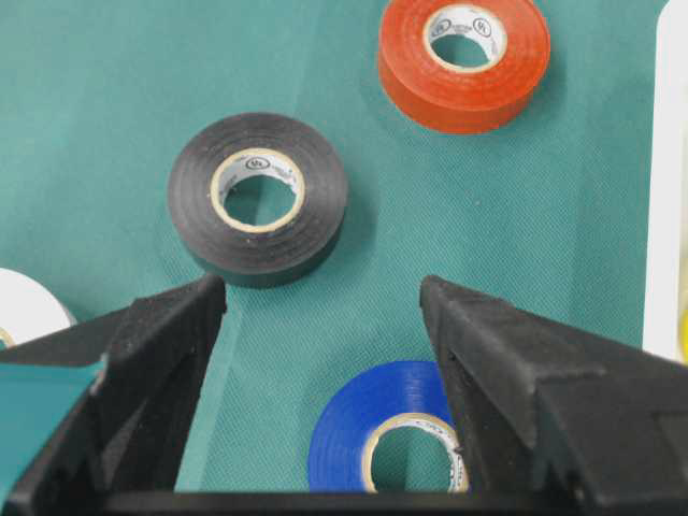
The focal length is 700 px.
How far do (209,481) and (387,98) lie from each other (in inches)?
6.94

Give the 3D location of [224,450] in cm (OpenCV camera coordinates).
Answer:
(-4.2, 6.6, 25.4)

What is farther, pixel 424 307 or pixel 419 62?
pixel 419 62

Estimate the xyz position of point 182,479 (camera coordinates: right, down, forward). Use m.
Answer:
(-0.056, 0.076, 0.249)

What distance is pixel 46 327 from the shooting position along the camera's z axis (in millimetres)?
248

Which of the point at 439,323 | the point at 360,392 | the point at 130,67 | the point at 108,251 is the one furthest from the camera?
the point at 130,67

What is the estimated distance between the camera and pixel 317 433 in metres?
0.239

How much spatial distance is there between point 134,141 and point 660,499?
26.3 centimetres

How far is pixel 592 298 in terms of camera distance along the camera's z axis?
0.279 metres

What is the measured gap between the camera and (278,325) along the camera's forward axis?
27.1cm

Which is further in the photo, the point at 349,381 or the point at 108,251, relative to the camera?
the point at 108,251

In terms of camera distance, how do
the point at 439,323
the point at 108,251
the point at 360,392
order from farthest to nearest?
the point at 108,251 → the point at 360,392 → the point at 439,323

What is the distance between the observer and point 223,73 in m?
0.311

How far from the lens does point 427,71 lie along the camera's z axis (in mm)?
293

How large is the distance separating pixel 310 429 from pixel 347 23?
185 millimetres

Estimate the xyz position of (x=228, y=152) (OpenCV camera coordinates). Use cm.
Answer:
(-4.4, -4.6, 27.6)

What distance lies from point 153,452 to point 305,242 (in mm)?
151

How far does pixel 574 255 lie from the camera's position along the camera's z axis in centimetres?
28.6

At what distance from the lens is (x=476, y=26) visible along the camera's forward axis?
314mm

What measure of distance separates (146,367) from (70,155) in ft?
0.704

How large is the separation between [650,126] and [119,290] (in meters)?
0.237

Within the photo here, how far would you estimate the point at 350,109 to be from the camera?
0.307m

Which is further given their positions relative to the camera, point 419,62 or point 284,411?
point 419,62
